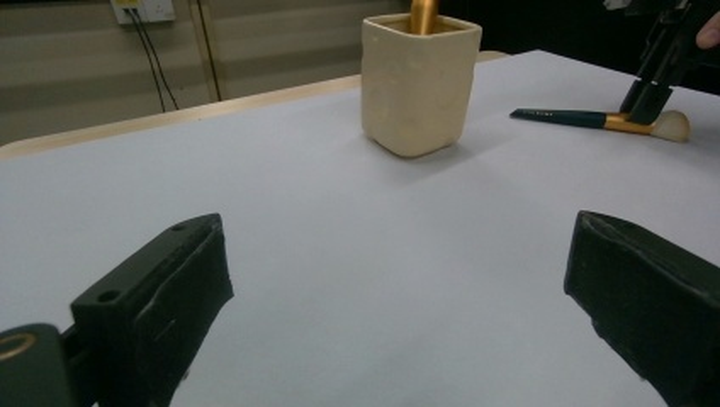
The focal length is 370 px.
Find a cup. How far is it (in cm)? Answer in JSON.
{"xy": [420, 85], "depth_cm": 29.2}
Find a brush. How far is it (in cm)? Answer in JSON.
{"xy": [586, 119], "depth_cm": 39.9}
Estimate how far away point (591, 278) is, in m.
0.08
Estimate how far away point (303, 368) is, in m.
0.18
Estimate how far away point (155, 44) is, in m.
1.22
